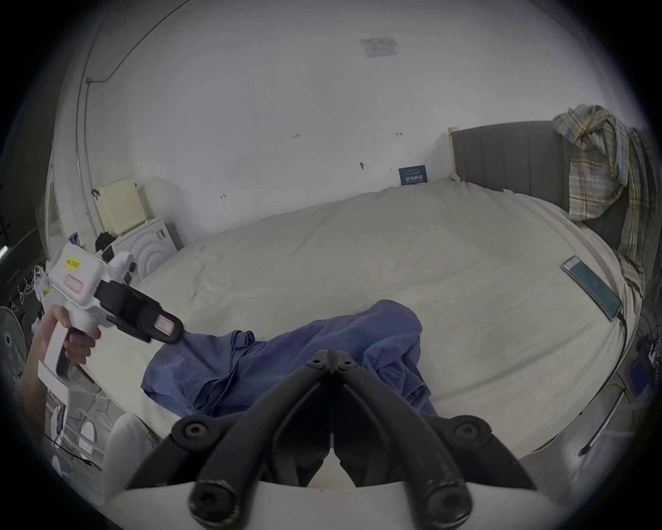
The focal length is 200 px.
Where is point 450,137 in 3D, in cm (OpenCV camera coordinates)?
(71.9, -77.0, 87.5)

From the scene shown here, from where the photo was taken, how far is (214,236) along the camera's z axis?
1178mm

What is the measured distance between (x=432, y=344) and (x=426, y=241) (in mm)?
272

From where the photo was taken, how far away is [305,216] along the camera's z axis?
2.957 feet

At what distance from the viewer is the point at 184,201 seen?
124.7 centimetres

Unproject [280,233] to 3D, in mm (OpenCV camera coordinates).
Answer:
(-195, -123, 742)

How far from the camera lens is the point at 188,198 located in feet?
4.047

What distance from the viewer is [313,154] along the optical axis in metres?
1.061

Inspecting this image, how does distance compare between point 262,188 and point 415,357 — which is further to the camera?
point 262,188

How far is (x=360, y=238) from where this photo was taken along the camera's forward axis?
51.7 cm

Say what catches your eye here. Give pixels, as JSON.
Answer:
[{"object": "fabric", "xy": [286, 351]}, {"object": "plaid garment", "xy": [601, 162]}, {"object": "phone", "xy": [592, 286]}, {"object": "grey headboard", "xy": [509, 154]}]

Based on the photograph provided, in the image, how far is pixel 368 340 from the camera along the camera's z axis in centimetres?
17.5

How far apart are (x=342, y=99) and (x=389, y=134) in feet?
1.157

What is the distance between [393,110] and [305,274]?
112.2 centimetres

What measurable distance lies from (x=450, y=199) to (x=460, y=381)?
2.228ft

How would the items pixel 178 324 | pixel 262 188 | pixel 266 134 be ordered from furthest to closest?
pixel 262 188
pixel 266 134
pixel 178 324

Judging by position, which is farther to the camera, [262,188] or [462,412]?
[262,188]

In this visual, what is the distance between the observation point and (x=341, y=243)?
1.706 feet
